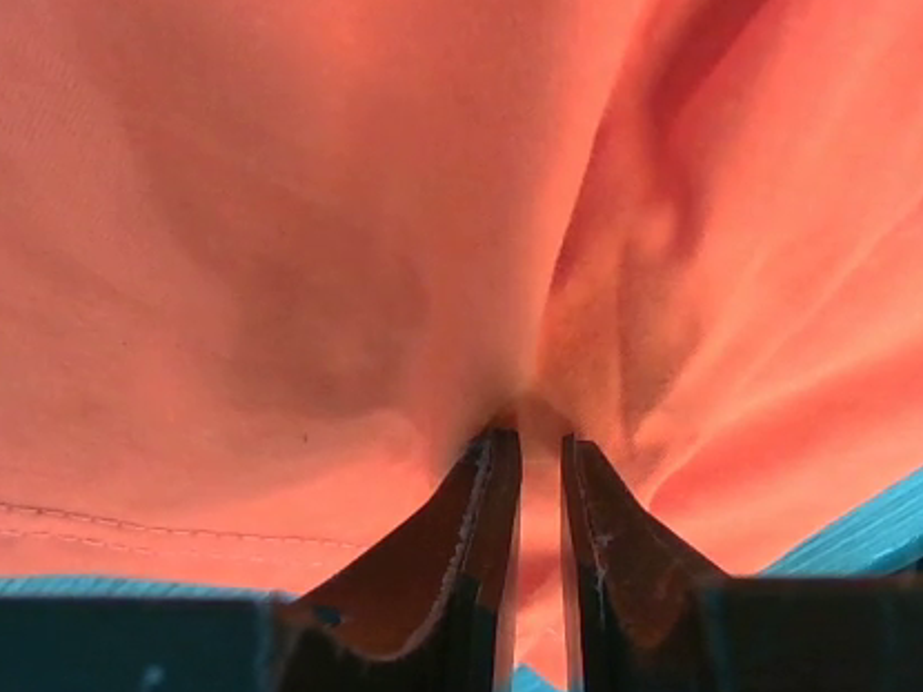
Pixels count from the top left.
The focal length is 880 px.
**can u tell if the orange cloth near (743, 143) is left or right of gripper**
right

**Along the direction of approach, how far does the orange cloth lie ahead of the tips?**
approximately 0.7 cm

